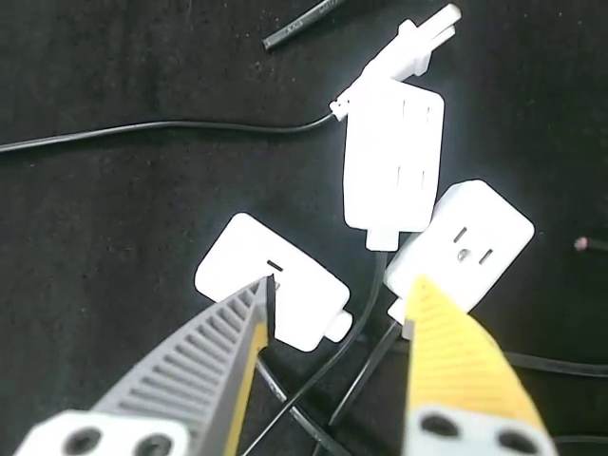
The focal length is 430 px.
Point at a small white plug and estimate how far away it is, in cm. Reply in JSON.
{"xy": [408, 48], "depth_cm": 14.6}
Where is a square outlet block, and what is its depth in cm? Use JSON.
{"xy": [470, 247], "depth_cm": 14.8}
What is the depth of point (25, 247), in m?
0.159
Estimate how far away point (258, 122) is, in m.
0.162
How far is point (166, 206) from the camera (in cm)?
16.1
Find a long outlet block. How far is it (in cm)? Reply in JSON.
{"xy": [394, 166], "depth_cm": 14.2}
